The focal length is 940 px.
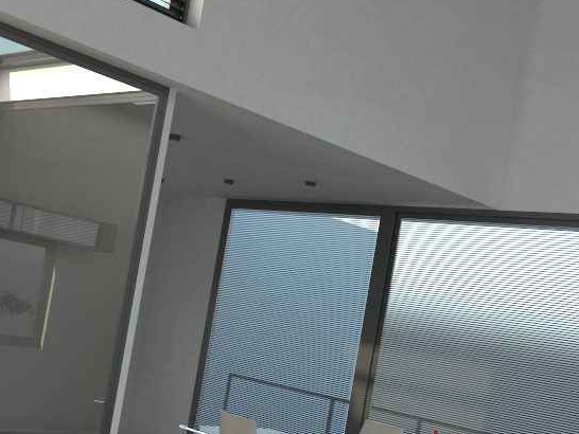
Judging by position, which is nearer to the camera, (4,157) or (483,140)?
(4,157)

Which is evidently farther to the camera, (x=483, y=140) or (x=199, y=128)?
(x=483, y=140)

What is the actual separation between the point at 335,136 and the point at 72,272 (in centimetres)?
202

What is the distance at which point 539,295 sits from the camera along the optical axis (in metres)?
7.09

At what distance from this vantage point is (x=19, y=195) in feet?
14.5

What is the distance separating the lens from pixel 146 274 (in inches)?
388

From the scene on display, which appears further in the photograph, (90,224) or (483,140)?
(483,140)

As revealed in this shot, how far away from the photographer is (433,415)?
744 centimetres

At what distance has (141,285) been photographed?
16.4 ft

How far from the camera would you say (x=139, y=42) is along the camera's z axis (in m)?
4.73

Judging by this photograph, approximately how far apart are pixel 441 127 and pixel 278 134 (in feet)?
4.77

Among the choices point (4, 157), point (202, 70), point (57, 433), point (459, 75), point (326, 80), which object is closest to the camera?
point (4, 157)

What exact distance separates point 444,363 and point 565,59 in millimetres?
2486

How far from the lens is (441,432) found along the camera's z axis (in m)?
7.36

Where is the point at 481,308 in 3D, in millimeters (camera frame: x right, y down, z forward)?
(1481, 713, 7374)

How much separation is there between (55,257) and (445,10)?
351 cm

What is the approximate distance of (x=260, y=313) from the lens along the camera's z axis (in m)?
8.84

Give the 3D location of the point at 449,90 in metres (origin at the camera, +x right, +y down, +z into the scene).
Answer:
(1.12, -0.89, 6.84)

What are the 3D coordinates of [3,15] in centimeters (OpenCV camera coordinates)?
(-128, -90, 420)

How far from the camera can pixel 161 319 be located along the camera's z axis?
9726 millimetres

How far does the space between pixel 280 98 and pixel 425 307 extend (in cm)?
286

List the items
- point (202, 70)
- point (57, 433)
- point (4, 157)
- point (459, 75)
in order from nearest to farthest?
point (4, 157), point (57, 433), point (202, 70), point (459, 75)

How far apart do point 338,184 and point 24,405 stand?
3.62 m
